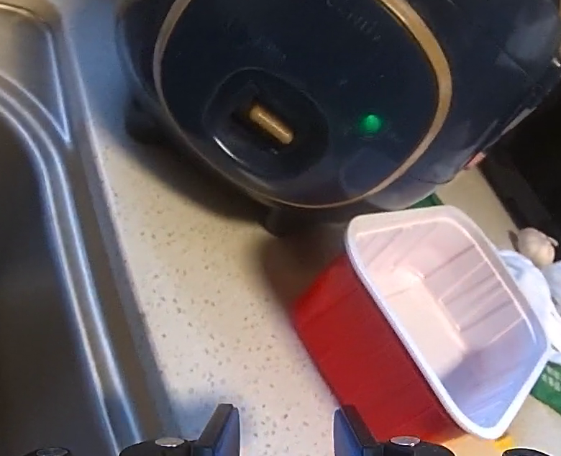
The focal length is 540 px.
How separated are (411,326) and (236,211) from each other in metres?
0.132

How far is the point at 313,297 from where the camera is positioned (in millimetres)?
246

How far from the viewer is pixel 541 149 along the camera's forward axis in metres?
0.633

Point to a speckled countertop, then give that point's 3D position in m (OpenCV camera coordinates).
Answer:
(203, 331), at (-0.032, 0.043, 0.220)

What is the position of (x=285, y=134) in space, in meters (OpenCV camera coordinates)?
(0.002, -0.038, 0.217)

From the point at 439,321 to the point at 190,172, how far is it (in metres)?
0.195

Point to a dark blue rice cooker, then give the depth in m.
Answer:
[340,29], 0.185 m

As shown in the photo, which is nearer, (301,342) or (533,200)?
(301,342)

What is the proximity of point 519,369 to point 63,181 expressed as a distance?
0.274 metres

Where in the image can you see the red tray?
(376, 360)

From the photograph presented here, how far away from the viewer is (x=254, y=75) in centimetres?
20.2

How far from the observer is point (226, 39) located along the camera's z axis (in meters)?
0.195

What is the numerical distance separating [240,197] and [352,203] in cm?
7.8

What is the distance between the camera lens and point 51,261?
23.4cm

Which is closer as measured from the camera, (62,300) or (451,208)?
(62,300)

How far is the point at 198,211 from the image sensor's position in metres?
0.267

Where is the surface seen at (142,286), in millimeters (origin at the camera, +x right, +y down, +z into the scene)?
(-56, 23, 215)

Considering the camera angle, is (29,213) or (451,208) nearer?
(29,213)

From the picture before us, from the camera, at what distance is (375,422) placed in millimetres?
226

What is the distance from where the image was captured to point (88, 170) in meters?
0.248
